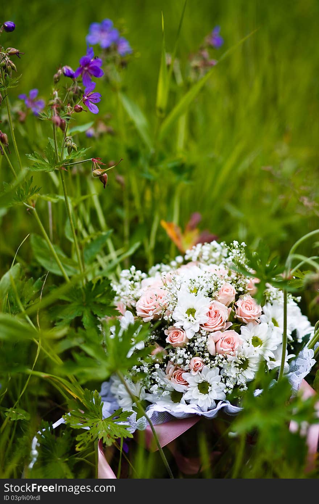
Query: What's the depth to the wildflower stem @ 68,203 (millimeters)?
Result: 603 millimeters.
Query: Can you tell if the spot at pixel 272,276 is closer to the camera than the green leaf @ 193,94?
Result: Yes.
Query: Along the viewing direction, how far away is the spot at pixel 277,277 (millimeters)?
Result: 533 millimeters.
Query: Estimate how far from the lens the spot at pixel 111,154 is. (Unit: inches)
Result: 36 inches.
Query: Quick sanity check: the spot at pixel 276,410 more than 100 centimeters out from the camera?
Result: No.
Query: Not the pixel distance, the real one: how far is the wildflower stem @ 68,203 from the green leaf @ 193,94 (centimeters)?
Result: 29 centimeters.
